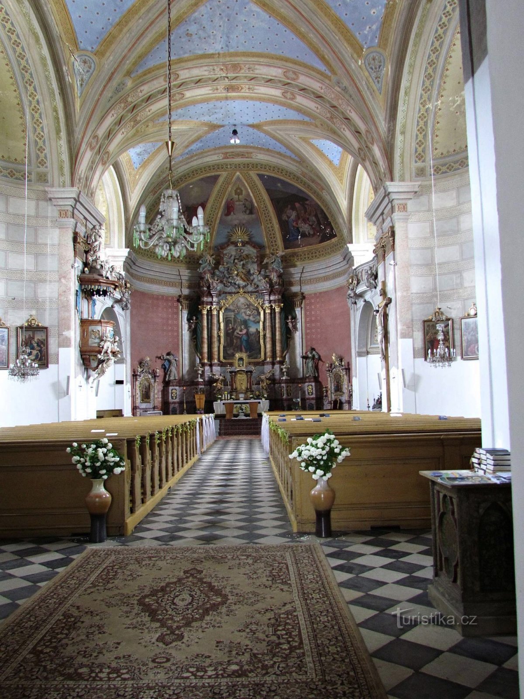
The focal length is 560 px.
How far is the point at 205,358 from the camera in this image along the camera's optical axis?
67.8ft

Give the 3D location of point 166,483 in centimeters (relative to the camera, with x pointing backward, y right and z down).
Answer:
(-758, -128, 180)

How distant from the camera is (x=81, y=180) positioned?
12.2m

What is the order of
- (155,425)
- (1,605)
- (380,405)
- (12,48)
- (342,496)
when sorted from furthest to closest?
(380,405) > (12,48) > (155,425) > (342,496) > (1,605)

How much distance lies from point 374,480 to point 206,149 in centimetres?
1508

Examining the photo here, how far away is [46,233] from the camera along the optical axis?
11750 mm

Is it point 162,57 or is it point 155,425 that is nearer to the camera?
point 155,425

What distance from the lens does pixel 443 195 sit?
11.4 m

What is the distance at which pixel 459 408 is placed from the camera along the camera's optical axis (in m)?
10.6

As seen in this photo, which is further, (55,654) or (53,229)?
(53,229)

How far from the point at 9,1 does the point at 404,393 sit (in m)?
10.1

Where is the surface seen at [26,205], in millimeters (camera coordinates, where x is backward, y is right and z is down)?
(-11609, -4846, -2951)

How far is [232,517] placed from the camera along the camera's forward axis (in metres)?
5.95

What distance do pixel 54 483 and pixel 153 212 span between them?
1523 centimetres

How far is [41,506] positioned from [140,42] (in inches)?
386

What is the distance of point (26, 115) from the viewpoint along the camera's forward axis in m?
11.2

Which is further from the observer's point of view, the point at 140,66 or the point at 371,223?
the point at 371,223

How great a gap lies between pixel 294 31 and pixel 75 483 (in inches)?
401

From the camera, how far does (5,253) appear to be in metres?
11.3

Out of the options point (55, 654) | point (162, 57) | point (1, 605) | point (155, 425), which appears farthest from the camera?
point (162, 57)

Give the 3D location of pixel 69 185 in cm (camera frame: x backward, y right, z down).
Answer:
(-1193, -407, -347)

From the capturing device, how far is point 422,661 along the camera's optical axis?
267cm

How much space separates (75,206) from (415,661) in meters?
11.4
